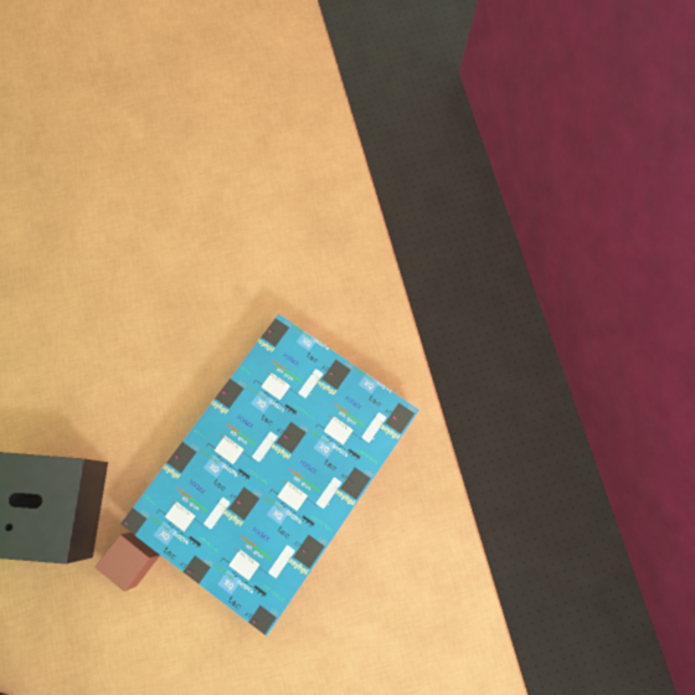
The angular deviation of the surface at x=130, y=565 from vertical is 90 deg.
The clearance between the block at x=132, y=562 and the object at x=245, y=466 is 0.7 centimeters.
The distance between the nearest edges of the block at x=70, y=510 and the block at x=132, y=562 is 1.5 centimeters.
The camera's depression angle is 77 deg.
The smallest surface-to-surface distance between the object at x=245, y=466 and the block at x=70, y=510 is 3.1 centimeters.
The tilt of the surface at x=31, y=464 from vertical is 90 deg.
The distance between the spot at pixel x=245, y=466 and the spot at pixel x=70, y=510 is 14.3 centimeters.
